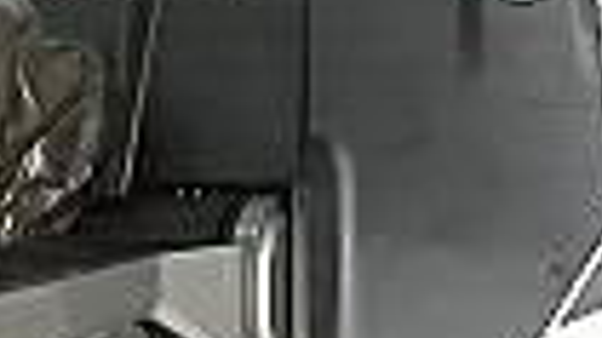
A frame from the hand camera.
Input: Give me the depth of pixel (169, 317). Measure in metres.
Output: It's about 0.258 metres away.
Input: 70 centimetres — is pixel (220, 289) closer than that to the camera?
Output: Yes
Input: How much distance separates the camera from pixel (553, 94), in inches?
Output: The depth is 15.3 inches.
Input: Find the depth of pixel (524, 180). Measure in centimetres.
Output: Roughly 38.9 centimetres from the viewpoint.
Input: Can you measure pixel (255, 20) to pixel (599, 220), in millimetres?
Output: Somewhere around 314 millimetres.
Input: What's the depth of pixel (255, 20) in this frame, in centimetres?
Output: Its depth is about 45.5 centimetres.
